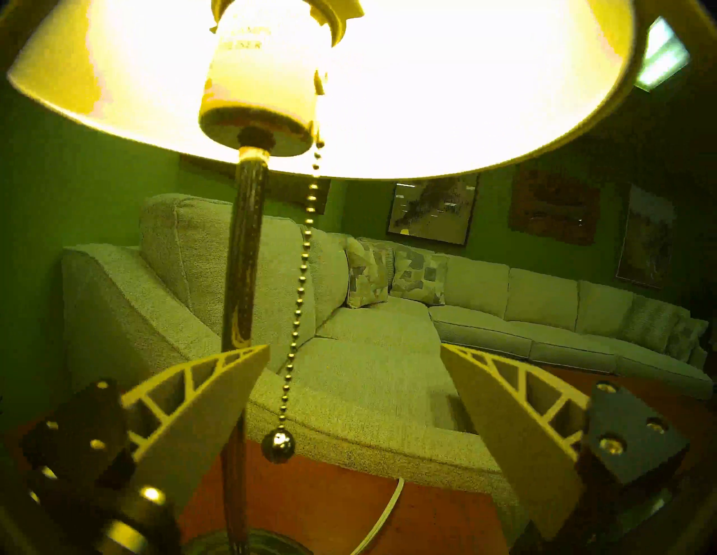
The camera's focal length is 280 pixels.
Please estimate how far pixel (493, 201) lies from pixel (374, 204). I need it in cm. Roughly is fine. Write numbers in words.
one hundred thirteen centimetres
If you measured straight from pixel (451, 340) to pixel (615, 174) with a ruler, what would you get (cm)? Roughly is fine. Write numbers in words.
two hundred fifty-six centimetres
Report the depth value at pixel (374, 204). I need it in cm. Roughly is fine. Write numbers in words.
two hundred sixty-five centimetres
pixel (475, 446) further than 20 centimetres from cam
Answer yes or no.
yes
